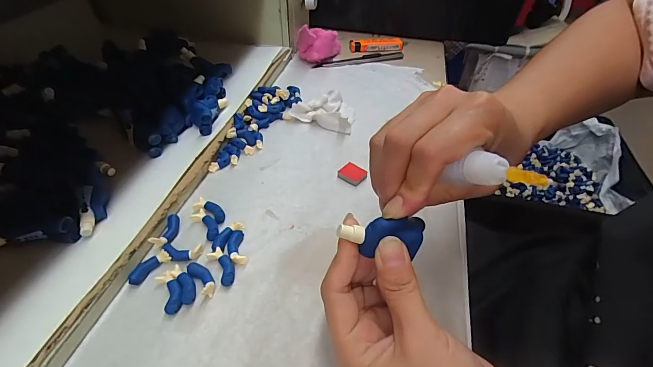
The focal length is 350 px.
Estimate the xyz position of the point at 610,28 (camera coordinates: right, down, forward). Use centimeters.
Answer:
(23.0, -12.5, 28.6)

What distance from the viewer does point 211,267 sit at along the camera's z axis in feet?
0.833

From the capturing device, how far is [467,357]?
16.0 cm

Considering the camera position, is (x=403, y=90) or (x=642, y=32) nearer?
(x=642, y=32)

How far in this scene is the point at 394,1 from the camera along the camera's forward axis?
53.4cm

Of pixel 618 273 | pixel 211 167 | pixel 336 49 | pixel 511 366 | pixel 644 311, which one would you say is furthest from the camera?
pixel 336 49

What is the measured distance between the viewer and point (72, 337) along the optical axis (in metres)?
0.205

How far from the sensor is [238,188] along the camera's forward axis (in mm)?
314

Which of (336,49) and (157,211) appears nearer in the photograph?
(157,211)

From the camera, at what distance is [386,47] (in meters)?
0.543

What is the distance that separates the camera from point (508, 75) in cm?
123.5

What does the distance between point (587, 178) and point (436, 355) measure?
0.701 metres

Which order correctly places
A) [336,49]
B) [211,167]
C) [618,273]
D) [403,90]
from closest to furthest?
1. [618,273]
2. [211,167]
3. [403,90]
4. [336,49]

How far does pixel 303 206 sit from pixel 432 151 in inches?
6.07

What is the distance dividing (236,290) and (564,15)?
5.148 feet

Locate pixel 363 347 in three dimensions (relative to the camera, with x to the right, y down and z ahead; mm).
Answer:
(19, 82, 178)

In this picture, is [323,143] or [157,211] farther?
[323,143]

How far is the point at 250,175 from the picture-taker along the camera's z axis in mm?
328

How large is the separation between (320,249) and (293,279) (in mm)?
32

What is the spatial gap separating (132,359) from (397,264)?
0.537ft

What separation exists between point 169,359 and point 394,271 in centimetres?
14.2

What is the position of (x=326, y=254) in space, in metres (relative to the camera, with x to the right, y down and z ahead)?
(0.000, 0.053, 0.264)

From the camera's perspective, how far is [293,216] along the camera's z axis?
0.955 feet
